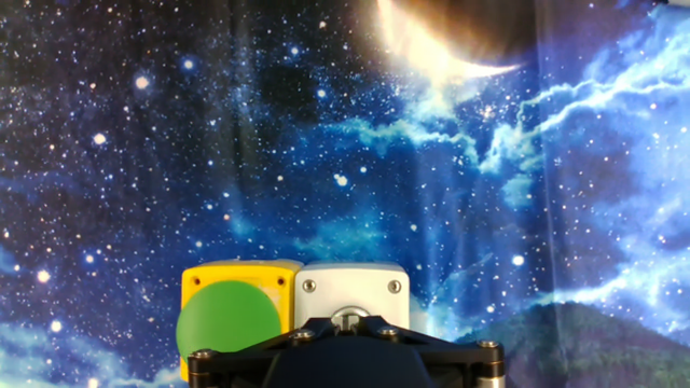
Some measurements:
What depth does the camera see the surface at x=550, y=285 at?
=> roughly 36.2 centimeters
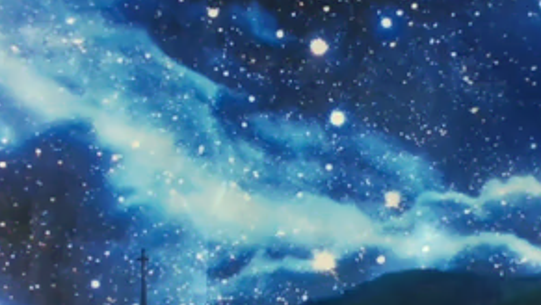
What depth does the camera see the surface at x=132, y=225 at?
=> roughly 44.9 centimeters
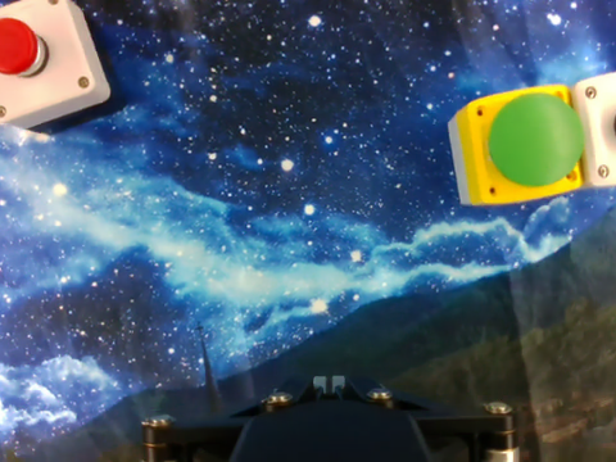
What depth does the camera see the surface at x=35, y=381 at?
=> roughly 47.2 centimeters
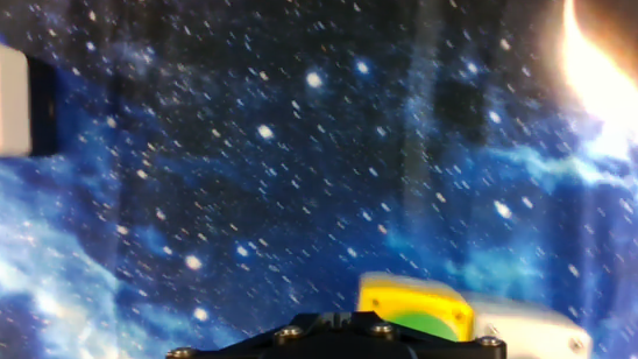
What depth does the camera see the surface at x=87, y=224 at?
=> roughly 40.9 centimeters
